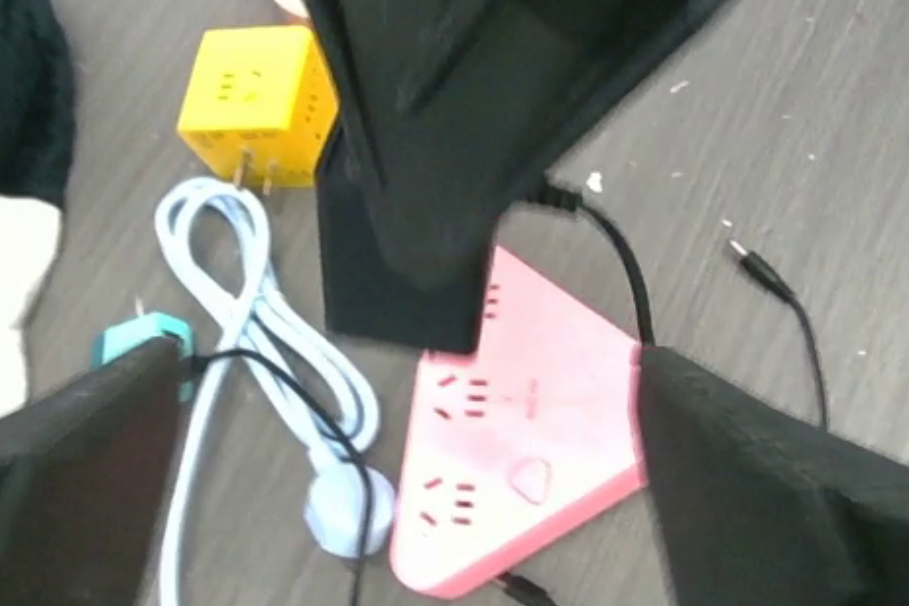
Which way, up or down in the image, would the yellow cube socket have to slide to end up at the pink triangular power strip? Down.
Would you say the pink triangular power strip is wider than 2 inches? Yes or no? Yes.
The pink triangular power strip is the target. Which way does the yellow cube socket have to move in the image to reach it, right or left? Right.
